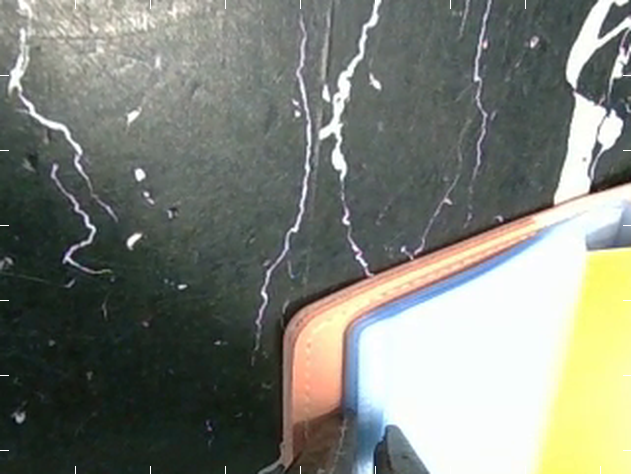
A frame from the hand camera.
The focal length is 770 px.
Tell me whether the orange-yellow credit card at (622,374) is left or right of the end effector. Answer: Right.
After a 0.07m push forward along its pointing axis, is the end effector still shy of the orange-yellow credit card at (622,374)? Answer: Nope.
